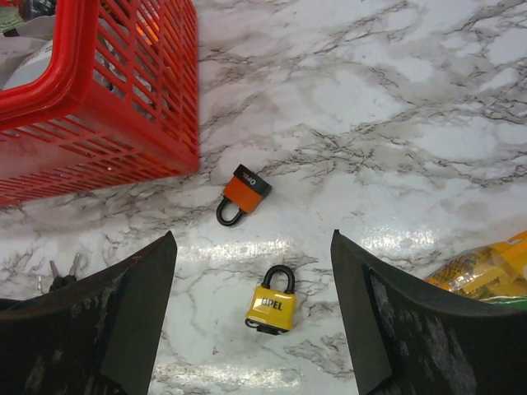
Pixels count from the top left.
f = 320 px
In image coordinates, the gripper lies on the following side of the black shackle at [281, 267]: left.
Sliding the orange padlock at [245, 189] over to the black shackle would move it in the image in this vertical direction: down.
Looking at the image, the orange padlock at [245, 189] is positioned relative to the yellow padlock at [269, 314] in this vertical direction: up.
Best lateral move for the gripper to clear the yellow padlock at [269, 314]: left.
